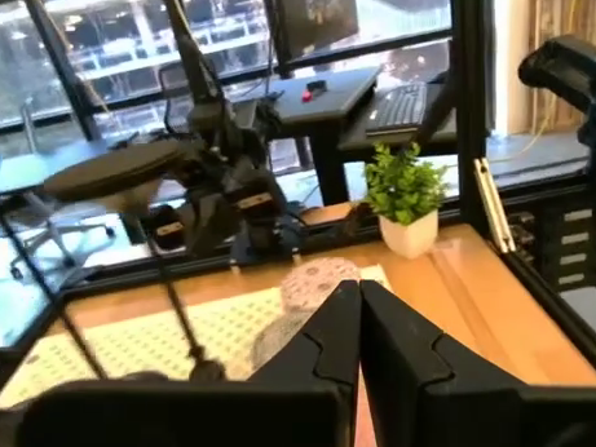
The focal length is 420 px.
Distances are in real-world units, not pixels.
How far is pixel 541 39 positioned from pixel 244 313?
3.549 meters

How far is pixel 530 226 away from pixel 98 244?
296.5 centimetres

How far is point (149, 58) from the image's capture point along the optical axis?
3.165 metres

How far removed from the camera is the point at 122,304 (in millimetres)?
720

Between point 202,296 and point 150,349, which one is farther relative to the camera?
point 202,296

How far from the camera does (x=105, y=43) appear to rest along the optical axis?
310.5cm

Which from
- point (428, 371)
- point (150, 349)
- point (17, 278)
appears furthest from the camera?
point (17, 278)

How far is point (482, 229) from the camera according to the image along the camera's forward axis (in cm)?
68.5

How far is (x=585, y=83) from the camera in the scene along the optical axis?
2.324 ft

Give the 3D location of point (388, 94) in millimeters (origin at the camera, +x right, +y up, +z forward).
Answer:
(285, 404, 1302)

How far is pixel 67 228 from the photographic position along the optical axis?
127.80 inches

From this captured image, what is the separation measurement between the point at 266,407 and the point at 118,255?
90.0 cm

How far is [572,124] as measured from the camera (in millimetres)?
3251

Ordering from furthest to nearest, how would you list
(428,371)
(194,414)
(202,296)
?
(202,296) > (428,371) > (194,414)

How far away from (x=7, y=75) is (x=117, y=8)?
0.970m

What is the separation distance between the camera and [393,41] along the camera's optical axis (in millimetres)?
3256

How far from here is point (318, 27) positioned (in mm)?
1113

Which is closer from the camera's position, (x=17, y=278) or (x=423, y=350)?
(x=423, y=350)

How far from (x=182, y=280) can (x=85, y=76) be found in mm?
3058

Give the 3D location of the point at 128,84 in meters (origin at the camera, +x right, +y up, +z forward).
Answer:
(-1.285, 1.057, 3.230)

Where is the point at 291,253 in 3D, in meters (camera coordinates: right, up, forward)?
(-0.010, -0.052, 0.722)

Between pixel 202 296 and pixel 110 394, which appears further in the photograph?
pixel 202 296

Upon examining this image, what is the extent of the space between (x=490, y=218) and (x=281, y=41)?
610 millimetres
